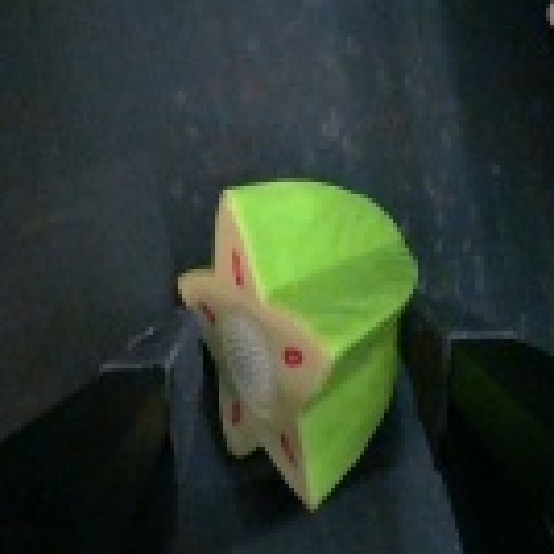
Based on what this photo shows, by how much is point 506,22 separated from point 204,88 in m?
0.09

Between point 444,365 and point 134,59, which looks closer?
point 444,365

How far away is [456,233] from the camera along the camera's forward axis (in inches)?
6.93

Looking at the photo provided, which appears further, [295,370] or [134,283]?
[134,283]

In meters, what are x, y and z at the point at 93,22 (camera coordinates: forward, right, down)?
(0.163, -0.047, -0.048)

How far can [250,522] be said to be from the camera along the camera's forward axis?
0.542ft

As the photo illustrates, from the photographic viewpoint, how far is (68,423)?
0.310 feet

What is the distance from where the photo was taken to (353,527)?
169mm

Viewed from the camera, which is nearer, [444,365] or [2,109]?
[444,365]

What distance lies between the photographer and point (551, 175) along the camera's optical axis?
18.1 centimetres

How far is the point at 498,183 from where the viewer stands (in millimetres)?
178

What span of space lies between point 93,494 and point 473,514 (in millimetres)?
69

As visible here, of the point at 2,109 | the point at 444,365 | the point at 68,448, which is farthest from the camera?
the point at 2,109

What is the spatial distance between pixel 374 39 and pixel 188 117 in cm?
5.3

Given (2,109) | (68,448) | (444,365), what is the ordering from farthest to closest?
(2,109) > (444,365) > (68,448)

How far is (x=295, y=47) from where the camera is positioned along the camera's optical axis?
17.1 centimetres

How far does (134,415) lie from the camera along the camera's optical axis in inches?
3.85

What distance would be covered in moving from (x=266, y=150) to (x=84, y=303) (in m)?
0.05

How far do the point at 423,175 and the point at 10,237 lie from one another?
0.11m

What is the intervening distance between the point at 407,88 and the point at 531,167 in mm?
39

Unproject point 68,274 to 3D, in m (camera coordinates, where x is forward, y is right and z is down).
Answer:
(0.160, -0.052, 0.000)

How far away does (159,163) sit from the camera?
0.16m

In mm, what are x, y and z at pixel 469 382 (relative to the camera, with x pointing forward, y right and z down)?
(111, 33, 13)
